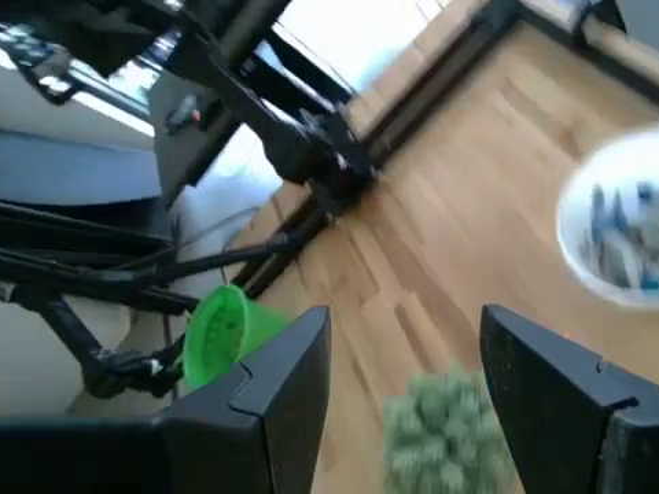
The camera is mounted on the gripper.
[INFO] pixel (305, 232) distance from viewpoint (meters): 0.805
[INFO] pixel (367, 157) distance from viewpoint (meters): 0.753
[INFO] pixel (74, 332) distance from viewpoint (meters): 0.798
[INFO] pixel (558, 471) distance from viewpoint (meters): 0.068
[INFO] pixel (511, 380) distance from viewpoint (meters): 0.084
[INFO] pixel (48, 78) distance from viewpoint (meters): 0.398
